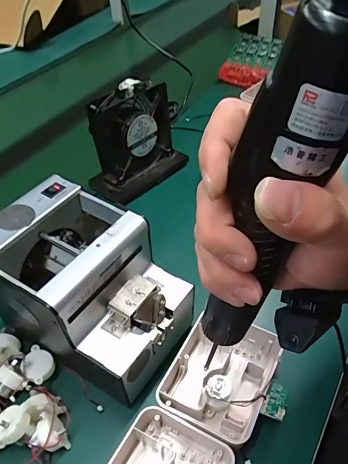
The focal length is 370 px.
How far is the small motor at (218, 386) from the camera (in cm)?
38.1
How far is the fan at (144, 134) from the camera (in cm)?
56.9
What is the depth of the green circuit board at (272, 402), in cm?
38.1
